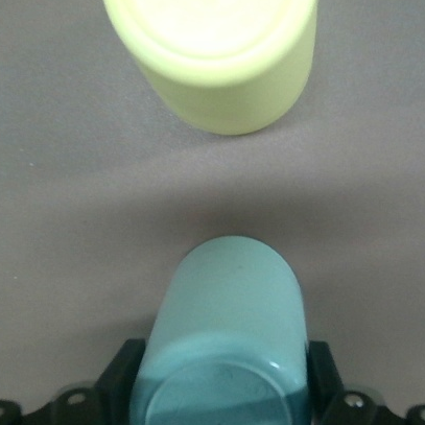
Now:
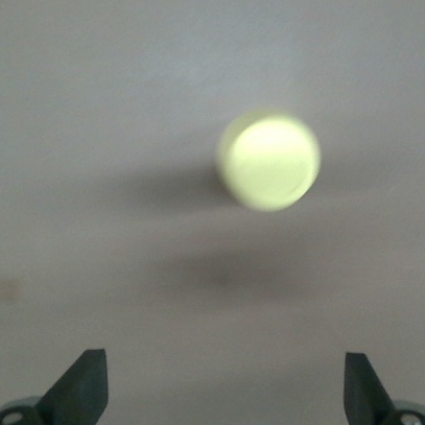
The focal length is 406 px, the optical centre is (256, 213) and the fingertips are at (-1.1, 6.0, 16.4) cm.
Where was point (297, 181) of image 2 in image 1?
[272, 9]
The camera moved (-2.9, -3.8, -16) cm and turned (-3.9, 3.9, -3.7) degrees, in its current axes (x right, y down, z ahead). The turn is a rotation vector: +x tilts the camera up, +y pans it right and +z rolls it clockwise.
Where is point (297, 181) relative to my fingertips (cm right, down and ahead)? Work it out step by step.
In image 1: (272, 9)
Lens distortion: small
Without the rotation = (272, 9) rotated by (3.9, -3.9, 3.7) degrees = (259, -26)
Shift in y = -26 - 181 = -207 px
Pixels from centre = -26 - 213 = -239 px
Depth = (focal length * move down - pixels from centre * move ahead) / shift = (406 * (-3.8) - (-239) * (-16)) / (-207) = (-1542.8 - 3824) / (-207) = -5366.8 / (-207) = 25.9 cm
Right of the camera = (x - centre x) * depth / focal length = (297 - 256) * 25.9 / 406 = 2.6 cm
Down from the camera = (y - centre y) * depth / focal length = (181 - 213) * 25.9 / 406 = -2.0 cm
Offset = (right, down, depth) - fingertips = (2.6, -2.0, 25.9) - (-1.1, 6.0, 16.4) = (3.7, -8.0, 9.5) cm
Would closing now pinch that exact spot? no
